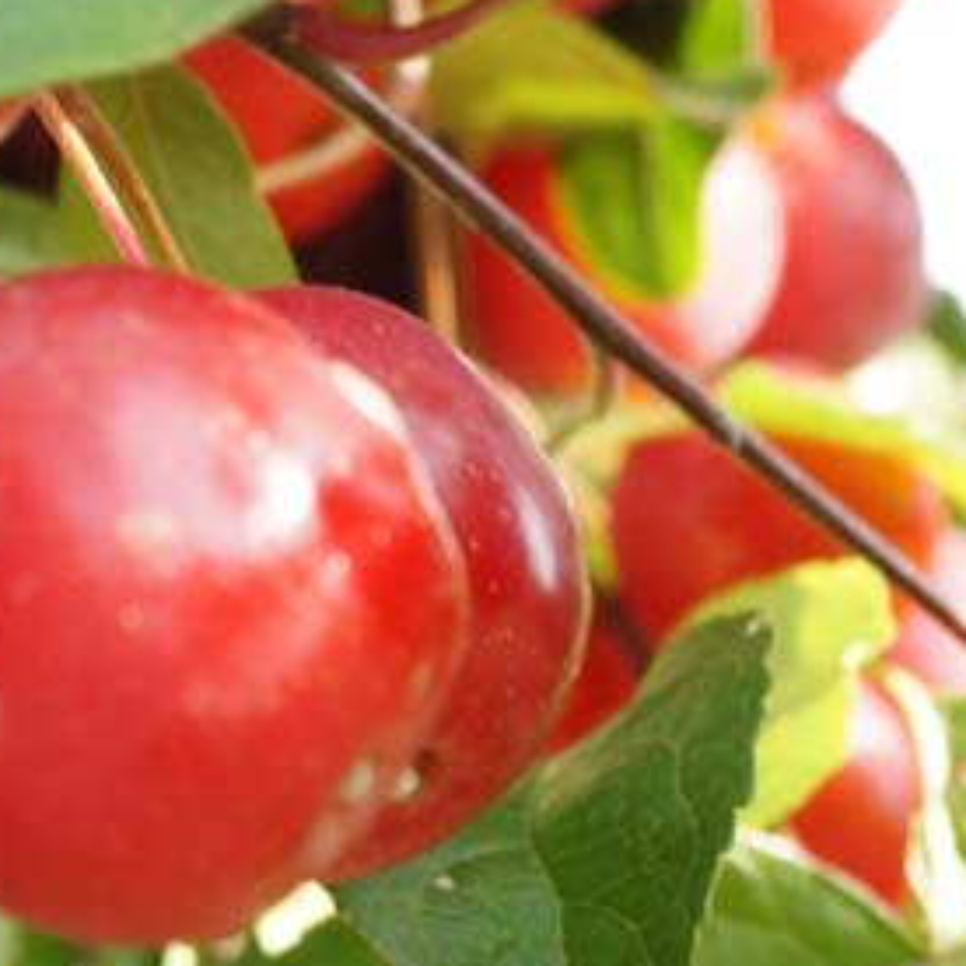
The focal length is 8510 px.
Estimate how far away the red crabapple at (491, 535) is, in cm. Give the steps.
Opposite edges: (330, 286), (406, 862)
Physical size ≈ 2.5 cm
Size in pixels = √((406 − 330)² + (862 − 286)²) = 581 px
Depth = focal length × physical size ÷ size in pixels = 8510 × 2.5 ÷ 581 = 36.6 cm
